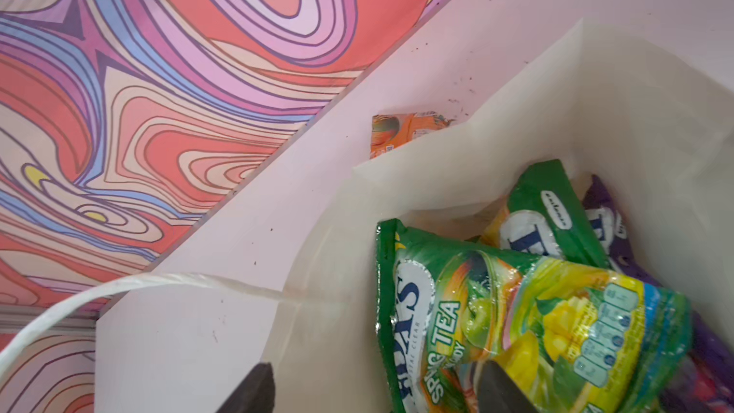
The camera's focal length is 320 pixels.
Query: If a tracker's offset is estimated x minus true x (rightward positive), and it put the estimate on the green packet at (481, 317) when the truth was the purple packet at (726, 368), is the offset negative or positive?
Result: negative
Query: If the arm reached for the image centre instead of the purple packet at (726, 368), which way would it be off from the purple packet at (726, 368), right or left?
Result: left
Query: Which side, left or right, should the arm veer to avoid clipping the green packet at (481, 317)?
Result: left
